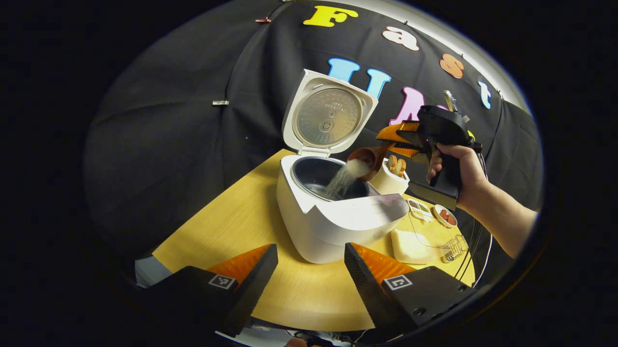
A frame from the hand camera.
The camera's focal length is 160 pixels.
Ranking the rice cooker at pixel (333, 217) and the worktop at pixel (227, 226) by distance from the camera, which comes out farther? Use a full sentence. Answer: Of the rice cooker at pixel (333, 217) and the worktop at pixel (227, 226), the camera is farther from the worktop.
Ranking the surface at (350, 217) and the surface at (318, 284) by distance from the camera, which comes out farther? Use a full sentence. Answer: Of the surface at (350, 217) and the surface at (318, 284), the camera is farther from the surface at (318, 284).
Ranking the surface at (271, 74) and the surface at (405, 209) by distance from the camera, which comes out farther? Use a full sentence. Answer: Of the surface at (271, 74) and the surface at (405, 209), the camera is farther from the surface at (271, 74).
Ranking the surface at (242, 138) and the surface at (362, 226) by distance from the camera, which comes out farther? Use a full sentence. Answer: Of the surface at (242, 138) and the surface at (362, 226), the camera is farther from the surface at (242, 138).
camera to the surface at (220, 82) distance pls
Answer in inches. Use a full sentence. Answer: From the lens, the surface at (220, 82) is about 21.7 in away.
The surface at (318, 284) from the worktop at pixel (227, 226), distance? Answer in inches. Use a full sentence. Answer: The surface at (318, 284) and the worktop at pixel (227, 226) are 10.2 in apart.
